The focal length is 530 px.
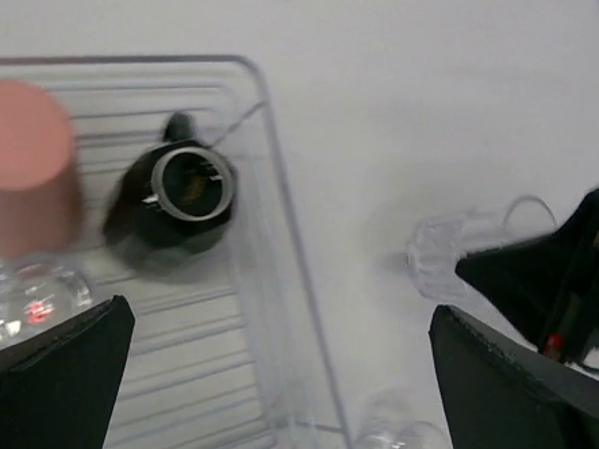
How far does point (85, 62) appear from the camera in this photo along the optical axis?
448mm

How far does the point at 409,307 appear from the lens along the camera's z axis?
1.739 ft

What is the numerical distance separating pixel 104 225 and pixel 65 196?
83 millimetres

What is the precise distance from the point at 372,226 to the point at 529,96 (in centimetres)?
30.9

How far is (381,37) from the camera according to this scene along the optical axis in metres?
0.59

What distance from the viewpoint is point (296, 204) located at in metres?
0.50

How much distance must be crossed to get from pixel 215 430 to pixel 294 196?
21.9 centimetres

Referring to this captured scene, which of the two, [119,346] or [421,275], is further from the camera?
[421,275]

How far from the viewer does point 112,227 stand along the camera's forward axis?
371 millimetres

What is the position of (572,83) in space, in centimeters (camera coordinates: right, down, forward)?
(37.0, -19.1, 72.0)

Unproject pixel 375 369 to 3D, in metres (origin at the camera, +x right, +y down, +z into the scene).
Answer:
(0.072, 0.139, 0.500)

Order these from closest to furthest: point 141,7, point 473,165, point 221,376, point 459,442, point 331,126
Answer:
point 459,442, point 221,376, point 141,7, point 331,126, point 473,165

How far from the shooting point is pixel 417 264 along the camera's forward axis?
0.54 metres

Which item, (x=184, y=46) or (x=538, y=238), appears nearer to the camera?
(x=538, y=238)

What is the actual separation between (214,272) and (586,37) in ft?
2.11

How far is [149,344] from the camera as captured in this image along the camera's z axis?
419 millimetres

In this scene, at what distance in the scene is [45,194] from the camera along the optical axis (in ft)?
0.93
